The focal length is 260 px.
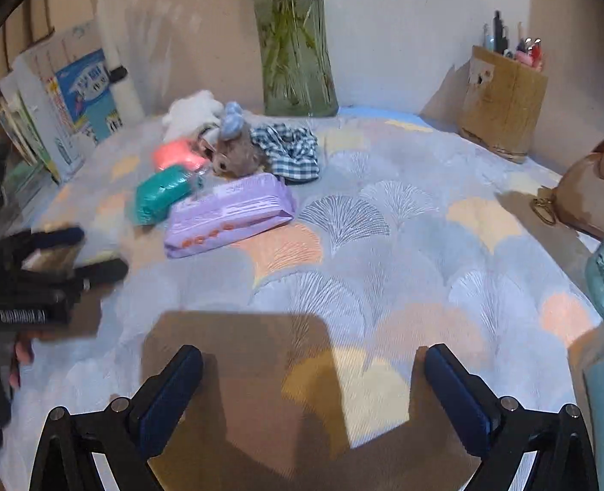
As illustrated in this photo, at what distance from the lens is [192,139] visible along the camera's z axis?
0.24 metres

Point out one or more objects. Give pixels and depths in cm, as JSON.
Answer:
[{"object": "patterned tablecloth", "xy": [395, 242], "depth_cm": 15.0}]

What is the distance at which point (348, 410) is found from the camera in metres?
0.09

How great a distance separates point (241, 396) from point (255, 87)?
0.40m

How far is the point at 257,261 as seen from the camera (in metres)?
0.15

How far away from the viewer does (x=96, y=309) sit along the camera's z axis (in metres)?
0.14

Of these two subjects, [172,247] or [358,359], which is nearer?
[358,359]

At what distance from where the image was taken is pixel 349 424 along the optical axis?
89 millimetres

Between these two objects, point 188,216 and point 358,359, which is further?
point 188,216

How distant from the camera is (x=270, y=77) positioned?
0.909 feet

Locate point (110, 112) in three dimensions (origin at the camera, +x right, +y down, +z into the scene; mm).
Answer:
(-384, -278, 380)

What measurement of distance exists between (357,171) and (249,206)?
0.10m

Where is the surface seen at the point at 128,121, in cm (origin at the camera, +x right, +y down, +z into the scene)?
(-31.8, -23.6, 37.0)

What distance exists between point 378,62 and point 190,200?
28.7 centimetres

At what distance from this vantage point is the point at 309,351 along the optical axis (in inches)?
4.45

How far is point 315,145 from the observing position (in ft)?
0.70

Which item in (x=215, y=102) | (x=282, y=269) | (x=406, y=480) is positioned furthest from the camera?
(x=215, y=102)

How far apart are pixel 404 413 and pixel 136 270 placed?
0.18 meters
